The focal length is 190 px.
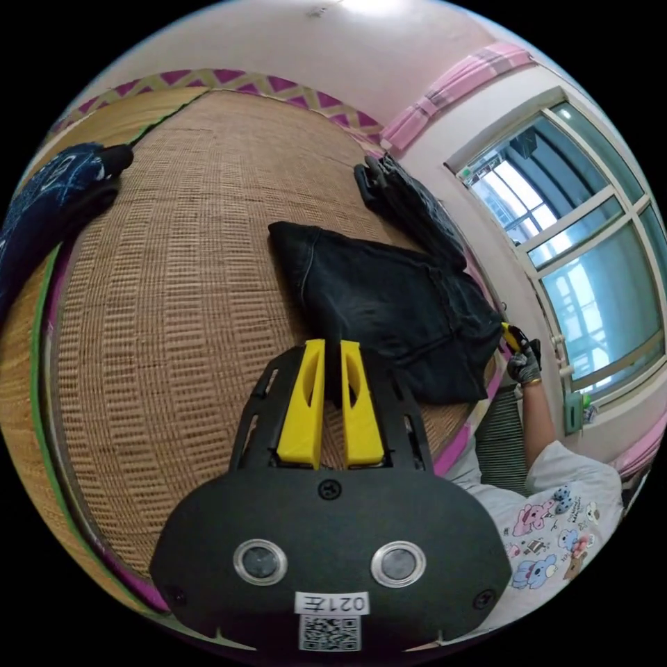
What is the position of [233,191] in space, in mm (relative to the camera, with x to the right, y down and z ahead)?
(-142, -200, 200)

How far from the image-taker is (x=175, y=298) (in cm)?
13.2

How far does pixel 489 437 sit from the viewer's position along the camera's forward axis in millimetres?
1005

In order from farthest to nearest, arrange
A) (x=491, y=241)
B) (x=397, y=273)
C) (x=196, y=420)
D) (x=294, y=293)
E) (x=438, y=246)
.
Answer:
1. (x=491, y=241)
2. (x=438, y=246)
3. (x=397, y=273)
4. (x=294, y=293)
5. (x=196, y=420)

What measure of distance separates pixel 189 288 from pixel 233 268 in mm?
48

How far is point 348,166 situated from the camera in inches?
17.92

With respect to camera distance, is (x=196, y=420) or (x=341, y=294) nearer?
(x=196, y=420)

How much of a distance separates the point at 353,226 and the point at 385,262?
8.6 cm

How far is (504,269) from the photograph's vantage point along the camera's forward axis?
916 mm

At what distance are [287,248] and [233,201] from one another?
11.3 centimetres

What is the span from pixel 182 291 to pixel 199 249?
0.052 meters

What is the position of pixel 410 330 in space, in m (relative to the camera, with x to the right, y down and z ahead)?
(0.102, -0.011, 0.266)

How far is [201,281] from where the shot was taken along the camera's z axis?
149 mm

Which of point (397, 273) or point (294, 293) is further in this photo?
point (397, 273)

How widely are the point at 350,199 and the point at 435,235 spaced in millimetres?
241

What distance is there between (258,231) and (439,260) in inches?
17.64

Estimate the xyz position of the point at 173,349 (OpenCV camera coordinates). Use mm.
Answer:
(-127, 9, 119)

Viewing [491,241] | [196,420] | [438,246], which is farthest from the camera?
[491,241]

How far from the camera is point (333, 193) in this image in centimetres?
32.5

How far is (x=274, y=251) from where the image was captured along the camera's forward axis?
0.665 ft

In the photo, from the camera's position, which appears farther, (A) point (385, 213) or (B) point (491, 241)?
(B) point (491, 241)

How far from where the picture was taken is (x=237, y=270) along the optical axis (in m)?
0.172

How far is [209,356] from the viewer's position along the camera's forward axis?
0.136 m
